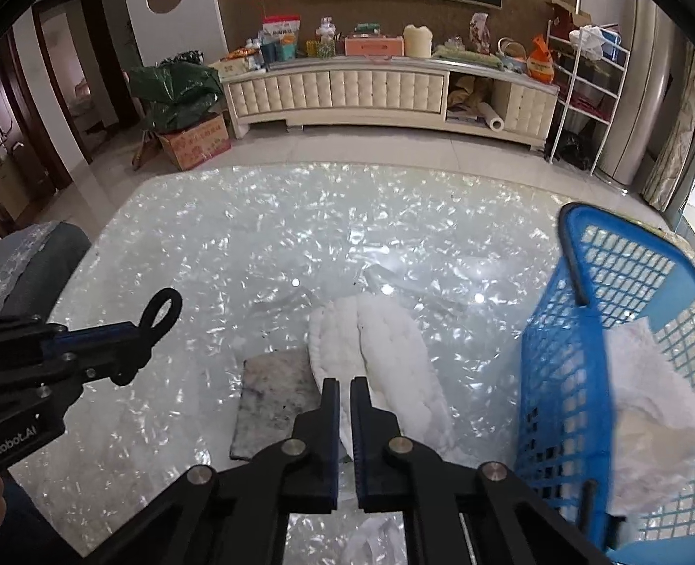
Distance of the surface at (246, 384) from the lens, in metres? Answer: 0.220 m
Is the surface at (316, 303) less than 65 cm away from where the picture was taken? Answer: Yes
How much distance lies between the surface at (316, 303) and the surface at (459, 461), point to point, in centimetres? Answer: 18.1 cm
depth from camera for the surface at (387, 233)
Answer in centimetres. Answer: 32.8 cm
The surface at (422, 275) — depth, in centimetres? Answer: 29.1 cm
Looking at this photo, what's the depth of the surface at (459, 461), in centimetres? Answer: 18.2 cm
